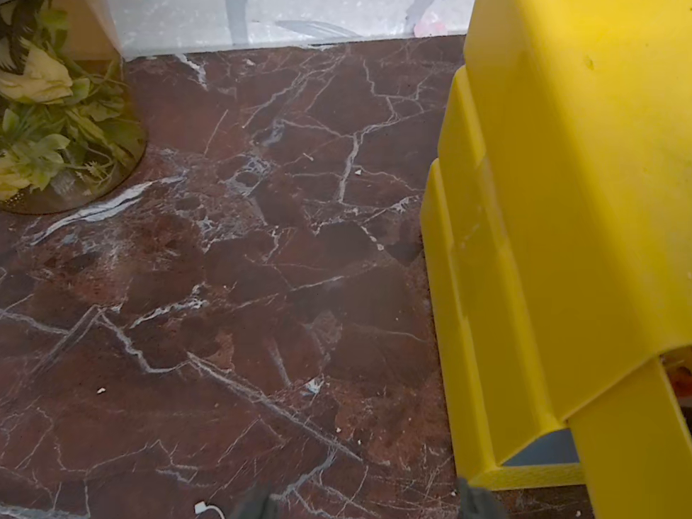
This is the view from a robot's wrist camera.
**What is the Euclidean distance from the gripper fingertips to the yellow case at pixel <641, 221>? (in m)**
About 0.106 m straight-line.

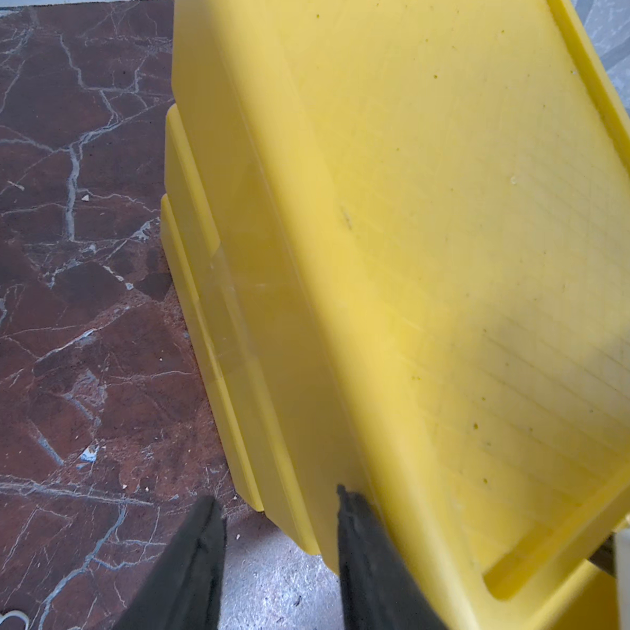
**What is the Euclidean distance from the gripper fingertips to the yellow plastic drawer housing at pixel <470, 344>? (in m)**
About 0.069 m straight-line.

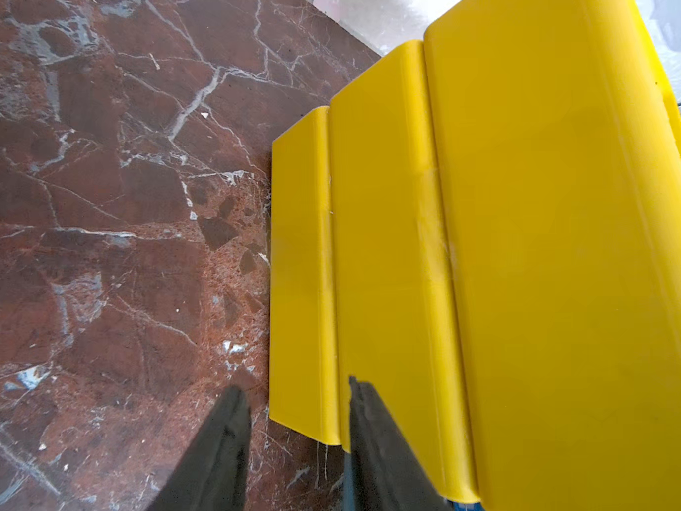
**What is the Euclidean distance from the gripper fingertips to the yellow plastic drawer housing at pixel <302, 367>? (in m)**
About 0.124 m straight-line.

